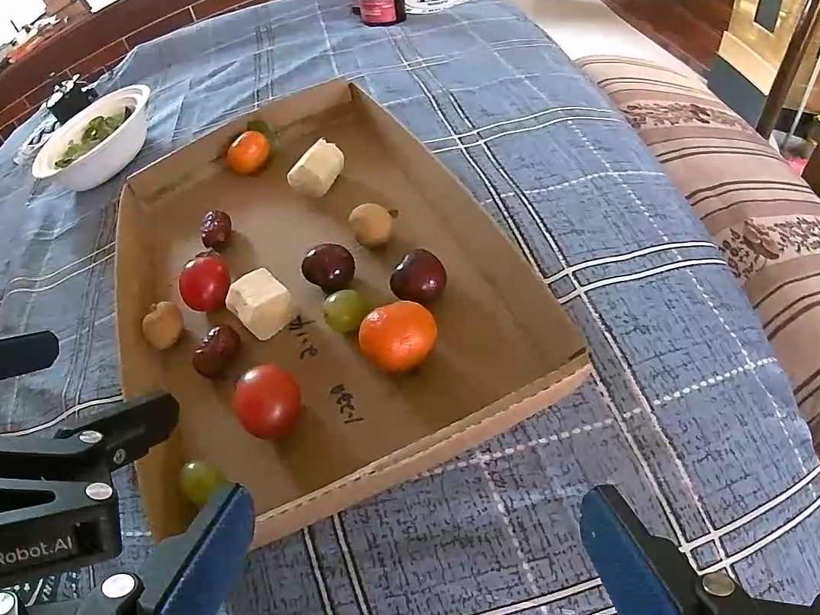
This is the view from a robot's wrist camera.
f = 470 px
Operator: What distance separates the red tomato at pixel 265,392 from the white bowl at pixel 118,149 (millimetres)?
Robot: 344
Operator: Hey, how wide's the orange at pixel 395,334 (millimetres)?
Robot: 35
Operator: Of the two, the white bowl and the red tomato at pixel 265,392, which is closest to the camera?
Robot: red tomato
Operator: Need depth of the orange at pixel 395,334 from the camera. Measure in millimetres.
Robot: 211
